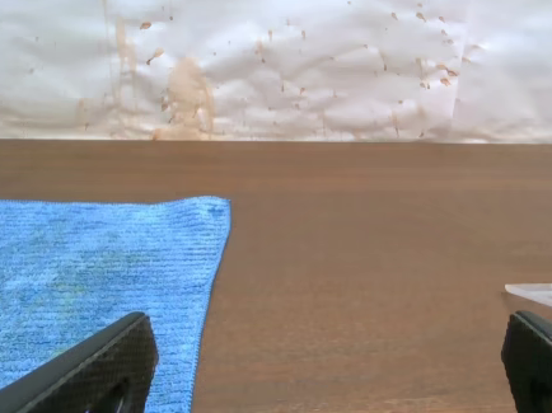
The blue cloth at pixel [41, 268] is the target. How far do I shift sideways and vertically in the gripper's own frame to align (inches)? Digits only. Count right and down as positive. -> -10.0, 5.8
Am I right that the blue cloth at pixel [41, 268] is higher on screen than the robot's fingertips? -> yes
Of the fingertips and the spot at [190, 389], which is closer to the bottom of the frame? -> the spot at [190, 389]
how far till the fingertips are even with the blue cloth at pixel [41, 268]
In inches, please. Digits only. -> 7.7
